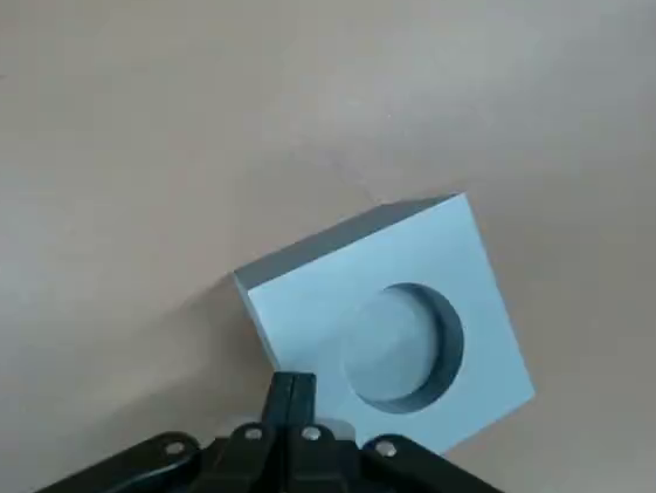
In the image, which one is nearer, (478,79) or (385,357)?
(385,357)

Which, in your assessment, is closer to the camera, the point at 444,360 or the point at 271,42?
the point at 444,360

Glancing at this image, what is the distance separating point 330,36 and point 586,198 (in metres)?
0.18

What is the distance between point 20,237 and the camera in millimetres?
199

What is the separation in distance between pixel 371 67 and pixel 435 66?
37 mm

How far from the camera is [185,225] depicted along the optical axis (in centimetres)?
21.7

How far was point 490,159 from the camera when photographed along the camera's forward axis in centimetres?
25.6

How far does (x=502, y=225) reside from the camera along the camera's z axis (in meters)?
0.26

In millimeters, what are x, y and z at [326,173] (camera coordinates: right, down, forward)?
(-1, -37, 233)

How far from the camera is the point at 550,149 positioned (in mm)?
265

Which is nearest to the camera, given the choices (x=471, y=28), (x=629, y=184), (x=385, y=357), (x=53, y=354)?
(x=385, y=357)

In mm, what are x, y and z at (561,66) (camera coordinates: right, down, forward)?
(135, -104, 264)

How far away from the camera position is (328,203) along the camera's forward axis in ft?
0.77

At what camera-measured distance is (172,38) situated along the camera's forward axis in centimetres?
21.1

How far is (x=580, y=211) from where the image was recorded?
0.894 ft

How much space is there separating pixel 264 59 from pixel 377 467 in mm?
191

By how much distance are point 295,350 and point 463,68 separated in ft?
0.60

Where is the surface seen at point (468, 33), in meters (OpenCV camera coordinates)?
(0.076, -0.116, 0.248)

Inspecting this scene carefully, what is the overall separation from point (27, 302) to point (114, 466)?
0.14 meters

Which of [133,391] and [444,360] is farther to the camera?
[133,391]

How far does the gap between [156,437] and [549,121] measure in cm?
26.0

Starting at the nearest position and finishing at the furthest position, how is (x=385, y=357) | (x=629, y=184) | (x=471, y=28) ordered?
(x=385, y=357), (x=471, y=28), (x=629, y=184)

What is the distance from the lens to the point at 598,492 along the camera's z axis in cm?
28.8
